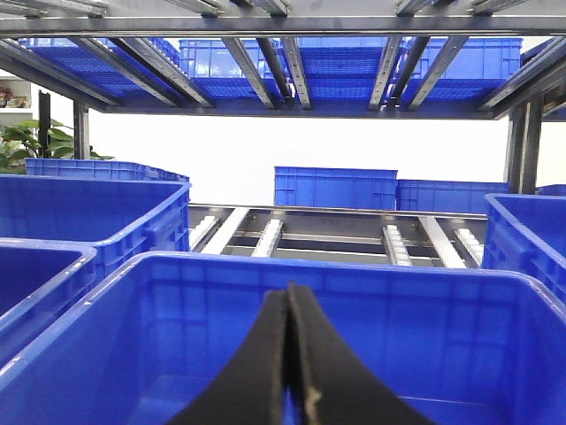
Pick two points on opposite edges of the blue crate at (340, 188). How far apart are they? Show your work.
Physical span ≈ 43.2 cm
Edge pixels: (275, 185), (395, 190)
Span in pixels = √((395 − 275)² + (190 − 185)²) = 120 px
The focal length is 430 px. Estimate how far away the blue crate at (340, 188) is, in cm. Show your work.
Distance = focal length × physical span ÷ span in pixels = 430 × 43.2 ÷ 120 = 154.8 cm
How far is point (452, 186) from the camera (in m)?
1.91
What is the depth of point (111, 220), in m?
0.86
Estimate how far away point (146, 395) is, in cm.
50.3
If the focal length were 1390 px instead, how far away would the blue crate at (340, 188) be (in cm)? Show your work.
Distance = focal length × physical span ÷ span in pixels = 1390 × 43.2 ÷ 120 = 500.4 cm
